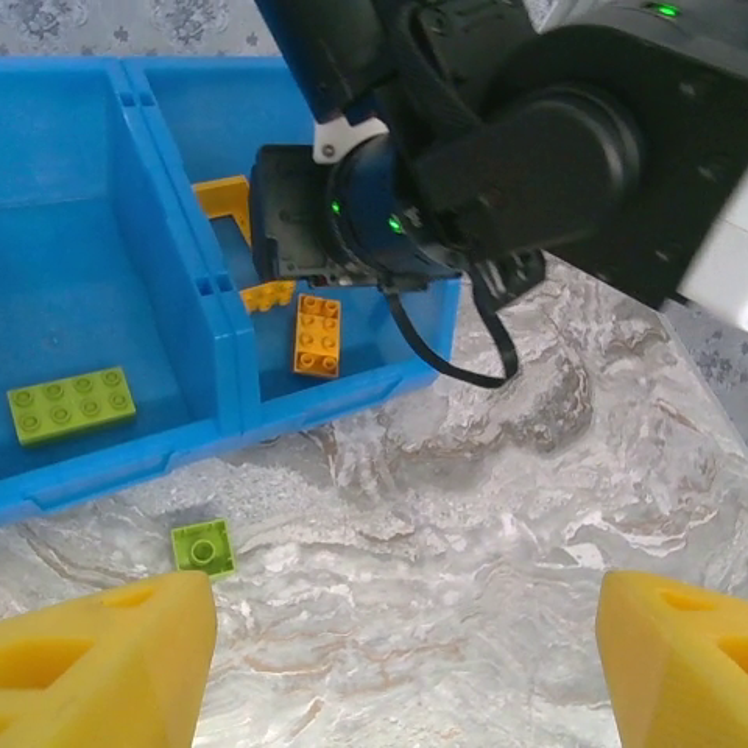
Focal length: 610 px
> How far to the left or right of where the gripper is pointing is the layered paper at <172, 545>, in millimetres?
I'd need a view that shows the layered paper, and this one doesn't.
> What's the distance from the claw tips to the lime green flat brick at <72, 405>, in millimetres?
328 mm
> Check whether the camera can see an orange studded brick.
yes
